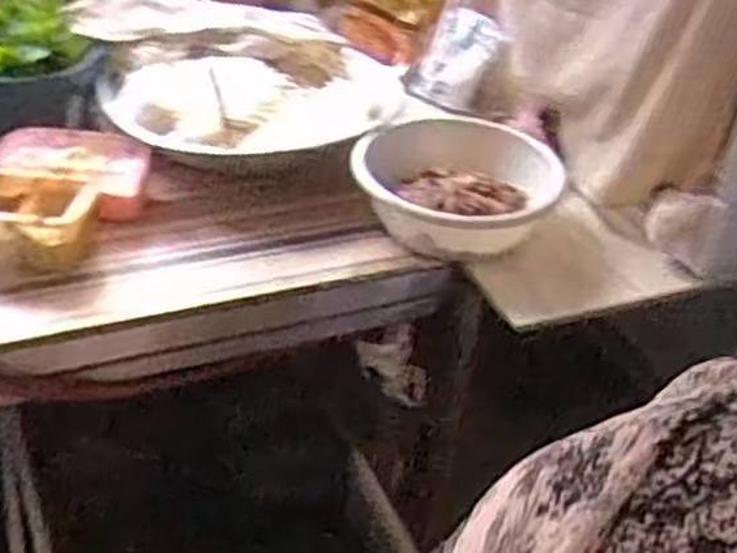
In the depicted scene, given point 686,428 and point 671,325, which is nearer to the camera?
point 686,428

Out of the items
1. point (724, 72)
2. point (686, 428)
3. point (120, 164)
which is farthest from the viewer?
point (120, 164)

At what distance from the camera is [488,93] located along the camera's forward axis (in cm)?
134.0

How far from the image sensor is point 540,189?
1129 mm

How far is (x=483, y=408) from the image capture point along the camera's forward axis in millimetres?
1258

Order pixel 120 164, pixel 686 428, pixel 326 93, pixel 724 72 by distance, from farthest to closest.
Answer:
pixel 326 93, pixel 120 164, pixel 724 72, pixel 686 428

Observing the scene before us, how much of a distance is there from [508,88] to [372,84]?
0.660 feet

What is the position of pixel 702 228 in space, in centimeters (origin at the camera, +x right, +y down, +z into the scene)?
(39.1, -5.6, 108.0)

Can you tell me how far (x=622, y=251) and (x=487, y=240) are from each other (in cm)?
16.7

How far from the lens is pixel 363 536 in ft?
4.26

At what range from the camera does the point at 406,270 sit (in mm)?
1103

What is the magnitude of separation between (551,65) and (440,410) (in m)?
0.50

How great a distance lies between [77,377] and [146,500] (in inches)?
11.47

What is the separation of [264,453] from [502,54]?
2.146 feet

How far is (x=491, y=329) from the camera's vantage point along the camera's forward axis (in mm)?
1216

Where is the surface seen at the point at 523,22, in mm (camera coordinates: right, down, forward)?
(211, -345, 1255)

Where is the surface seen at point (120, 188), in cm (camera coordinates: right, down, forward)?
(-31.2, -11.1, 116.0)

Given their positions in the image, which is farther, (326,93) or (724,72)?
(326,93)

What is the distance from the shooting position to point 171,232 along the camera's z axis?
3.676ft

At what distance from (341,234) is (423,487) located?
1.295 ft

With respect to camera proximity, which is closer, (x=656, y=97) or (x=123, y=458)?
(x=656, y=97)

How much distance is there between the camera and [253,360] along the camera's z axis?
1125 millimetres

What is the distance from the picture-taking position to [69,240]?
101.4 centimetres
